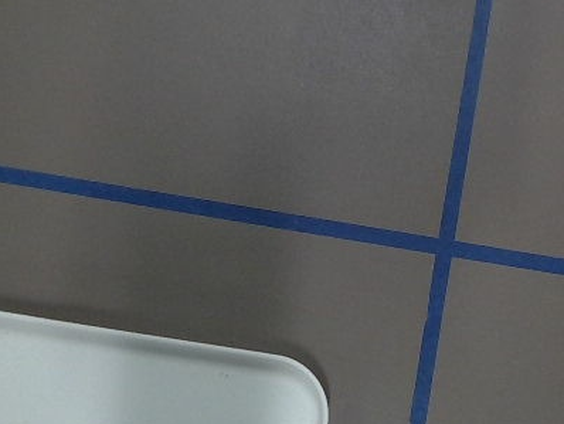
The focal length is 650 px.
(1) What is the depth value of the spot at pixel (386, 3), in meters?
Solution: 0.419 m, roughly.
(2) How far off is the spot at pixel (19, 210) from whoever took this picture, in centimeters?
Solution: 41.6 cm or so.
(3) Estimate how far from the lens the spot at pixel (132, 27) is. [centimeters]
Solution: Somewhere near 42.7 cm.
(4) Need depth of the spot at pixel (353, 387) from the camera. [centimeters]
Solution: The depth is 39.0 cm.
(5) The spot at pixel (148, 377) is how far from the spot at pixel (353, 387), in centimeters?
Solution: Around 12.4 cm, point to point.
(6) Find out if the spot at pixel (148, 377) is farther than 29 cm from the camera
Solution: Yep
